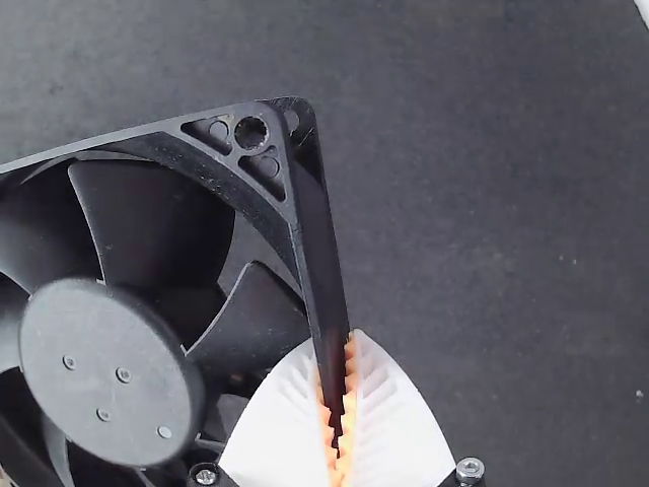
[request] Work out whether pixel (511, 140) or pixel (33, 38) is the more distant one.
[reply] pixel (33, 38)
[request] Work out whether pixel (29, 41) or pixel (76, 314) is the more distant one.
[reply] pixel (29, 41)
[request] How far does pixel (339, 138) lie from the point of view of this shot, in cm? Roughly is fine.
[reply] 27 cm
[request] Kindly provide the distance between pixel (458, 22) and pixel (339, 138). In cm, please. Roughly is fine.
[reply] 9 cm
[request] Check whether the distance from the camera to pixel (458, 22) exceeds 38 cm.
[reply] no
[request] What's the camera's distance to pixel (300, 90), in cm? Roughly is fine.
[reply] 28 cm
